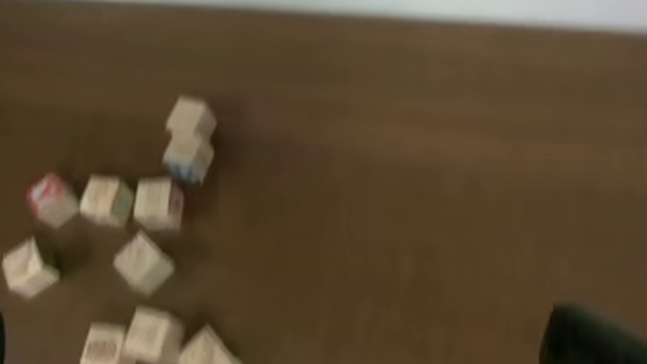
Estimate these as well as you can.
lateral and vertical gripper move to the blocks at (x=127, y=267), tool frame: Left: 0.112 meters and down: 0.213 meters.
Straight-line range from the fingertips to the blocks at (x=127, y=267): 0.369 meters.
